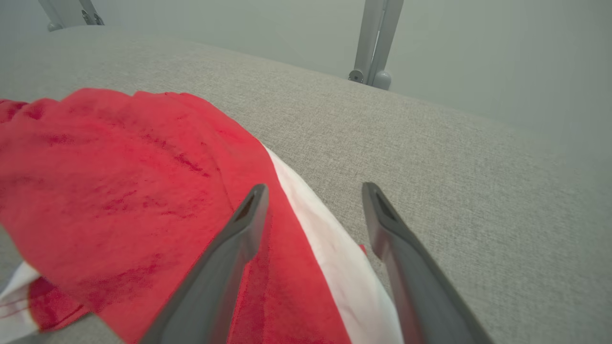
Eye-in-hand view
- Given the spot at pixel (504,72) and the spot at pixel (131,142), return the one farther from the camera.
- the spot at pixel (504,72)
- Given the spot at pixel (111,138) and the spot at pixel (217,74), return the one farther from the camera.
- the spot at pixel (217,74)
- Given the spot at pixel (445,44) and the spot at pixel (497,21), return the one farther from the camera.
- the spot at pixel (445,44)
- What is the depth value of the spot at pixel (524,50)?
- about 37.2 cm
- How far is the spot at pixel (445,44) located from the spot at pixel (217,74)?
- about 40.5 cm
